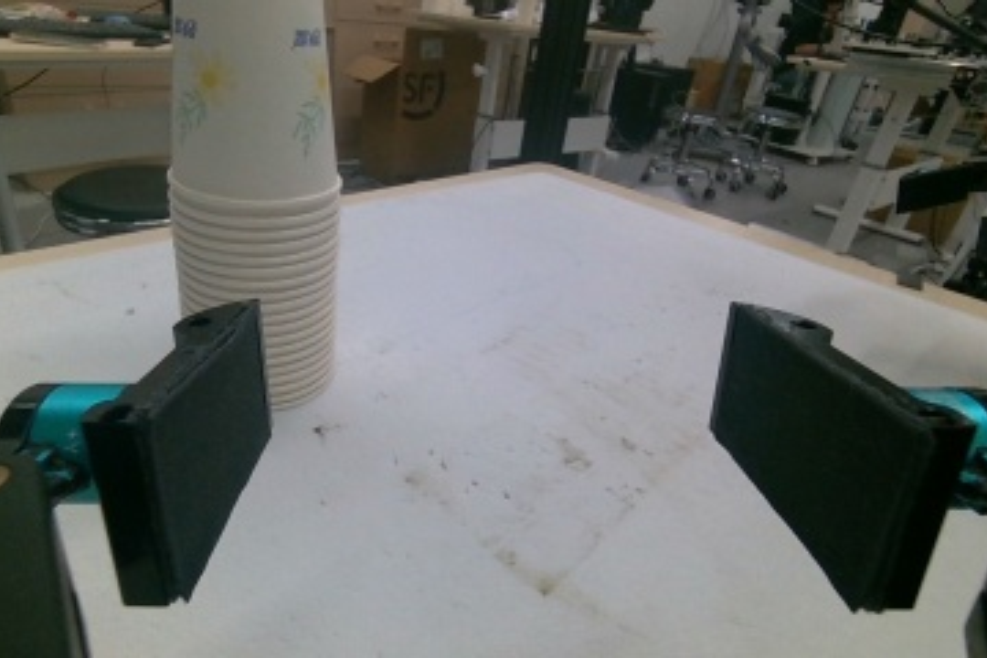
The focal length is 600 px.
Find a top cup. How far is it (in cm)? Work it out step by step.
Location: (256, 154)
Edge pixels: (174, 100), (330, 100)
Size in the image = 330 - 174 = 156 px
Real size: about 5.8 cm
Depth = focal length * real size / size in the image = 600 * 5.8 / 156 = 22.3 cm
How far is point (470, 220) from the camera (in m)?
0.538
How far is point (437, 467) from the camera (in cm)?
25.9
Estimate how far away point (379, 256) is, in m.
0.448
